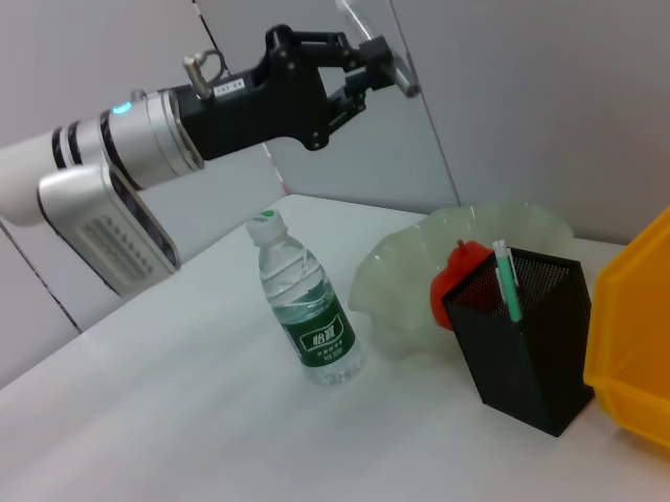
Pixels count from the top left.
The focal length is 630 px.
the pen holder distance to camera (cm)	43
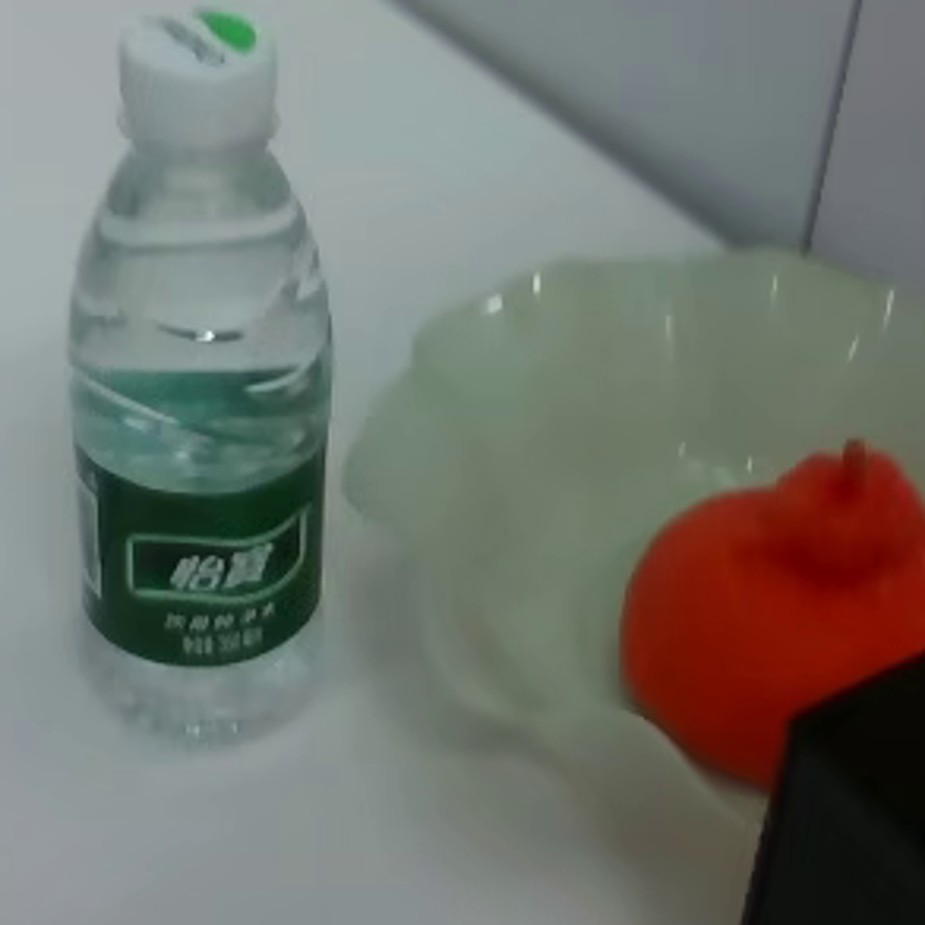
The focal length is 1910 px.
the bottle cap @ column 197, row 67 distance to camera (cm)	38
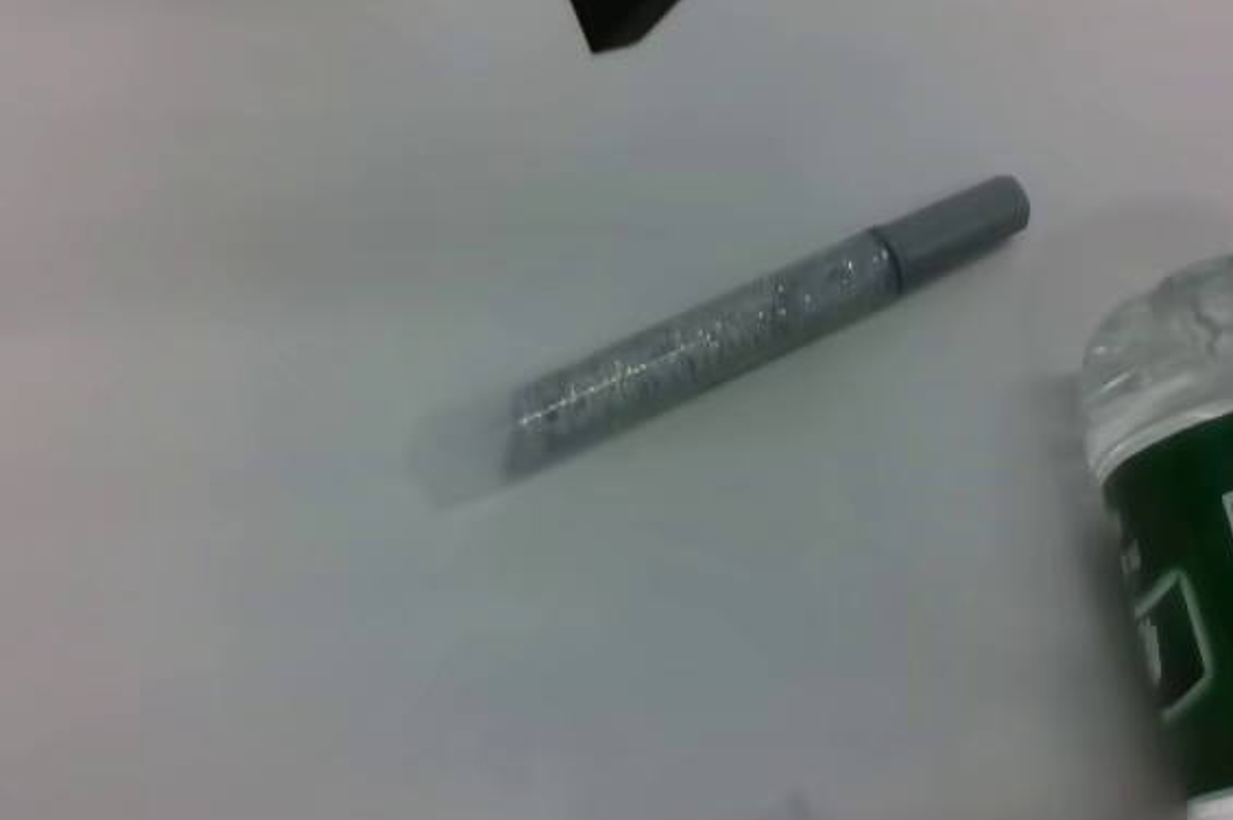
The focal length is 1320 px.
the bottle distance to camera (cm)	20
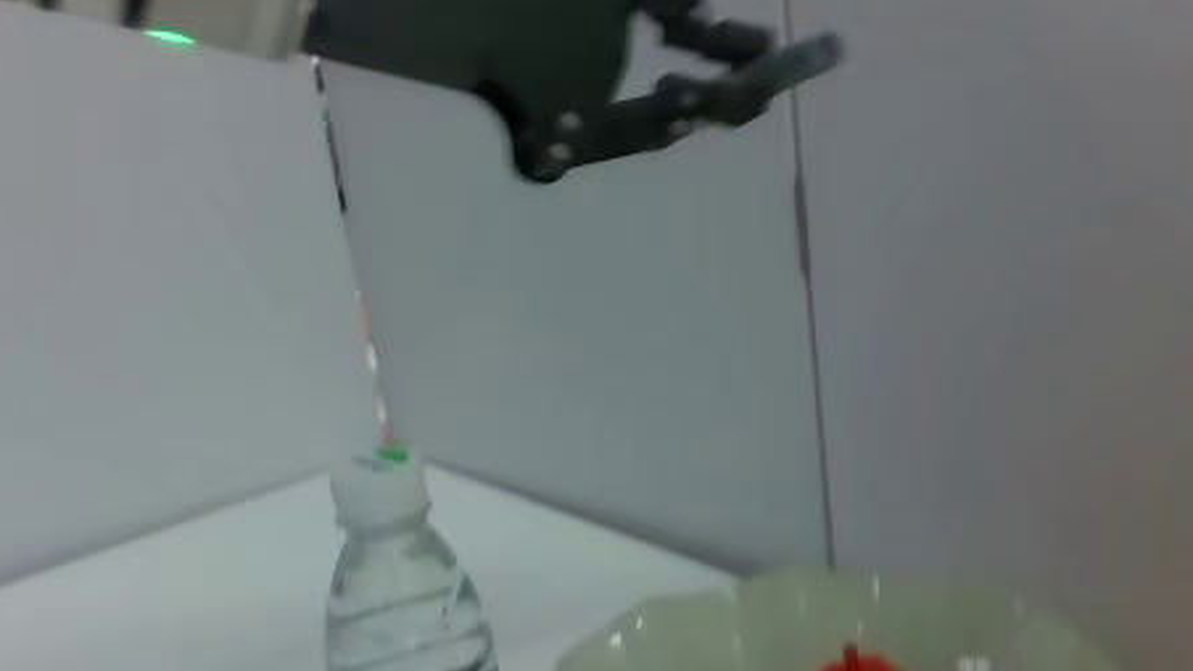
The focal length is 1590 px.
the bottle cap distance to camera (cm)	52
